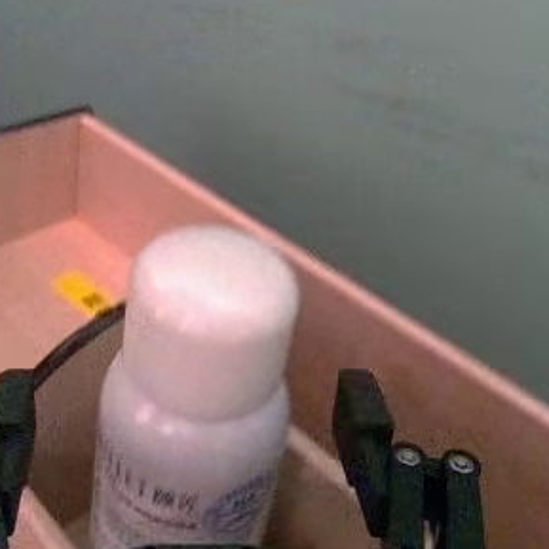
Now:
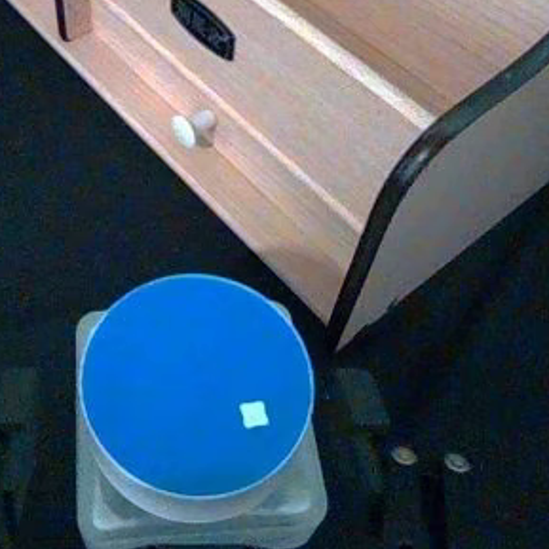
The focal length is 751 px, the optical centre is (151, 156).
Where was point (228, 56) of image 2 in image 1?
out of view
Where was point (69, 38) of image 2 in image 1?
out of view
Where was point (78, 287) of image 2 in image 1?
out of view
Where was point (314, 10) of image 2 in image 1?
out of view
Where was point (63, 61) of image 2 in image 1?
out of view
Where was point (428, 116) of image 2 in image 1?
out of view
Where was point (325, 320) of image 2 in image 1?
out of view
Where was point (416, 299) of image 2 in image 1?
out of view
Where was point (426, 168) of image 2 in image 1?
out of view
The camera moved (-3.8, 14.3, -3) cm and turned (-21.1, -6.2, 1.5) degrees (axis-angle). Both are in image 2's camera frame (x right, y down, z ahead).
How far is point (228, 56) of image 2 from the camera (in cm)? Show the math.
Match in image 1: out of view, so can't triangulate
Estimated depth ≈ 22.4 cm
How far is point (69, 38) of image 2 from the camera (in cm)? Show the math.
Match in image 1: out of view, so can't triangulate
Estimated depth ≈ 31.2 cm
